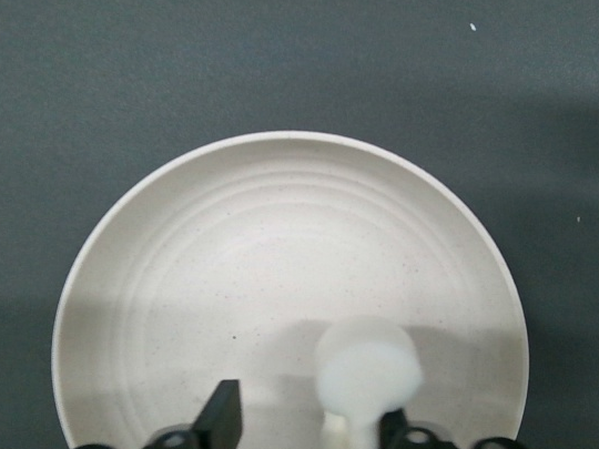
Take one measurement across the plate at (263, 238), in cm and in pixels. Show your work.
Real span ≈ 19.2 cm
Edges: (56, 325), (524, 325)
Apparent span = 524 - 56 = 468 px
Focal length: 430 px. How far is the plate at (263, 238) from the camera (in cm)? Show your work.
Distance from the camera = focal length * real span / apparent span = 430 * 19.2 / 468 = 17.6 cm
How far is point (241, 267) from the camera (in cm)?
19.5
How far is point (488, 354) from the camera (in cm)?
18.6
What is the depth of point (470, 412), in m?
0.191
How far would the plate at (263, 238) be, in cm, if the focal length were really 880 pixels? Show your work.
Distance from the camera = focal length * real span / apparent span = 880 * 19.2 / 468 = 36.1 cm
